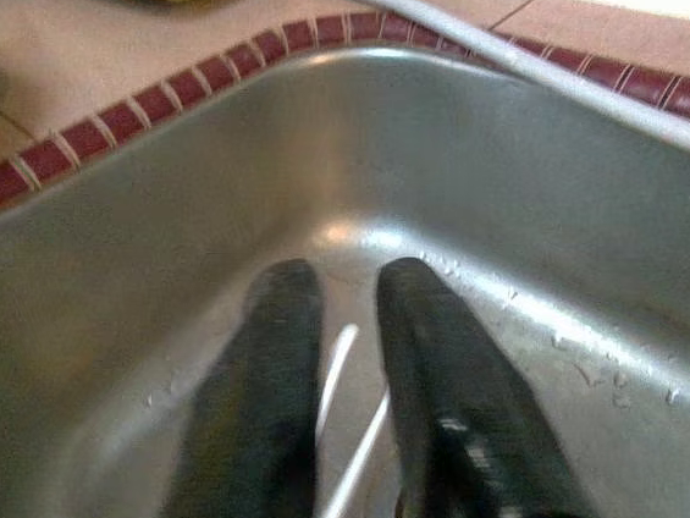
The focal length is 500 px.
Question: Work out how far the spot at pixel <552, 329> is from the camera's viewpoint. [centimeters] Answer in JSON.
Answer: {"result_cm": 29.7}

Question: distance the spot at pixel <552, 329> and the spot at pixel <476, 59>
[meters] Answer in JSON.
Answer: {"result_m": 0.162}

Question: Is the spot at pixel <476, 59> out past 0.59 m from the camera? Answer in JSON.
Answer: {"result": false}

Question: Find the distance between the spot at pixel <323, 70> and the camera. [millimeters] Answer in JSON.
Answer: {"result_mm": 269}

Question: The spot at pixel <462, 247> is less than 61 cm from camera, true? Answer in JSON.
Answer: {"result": true}

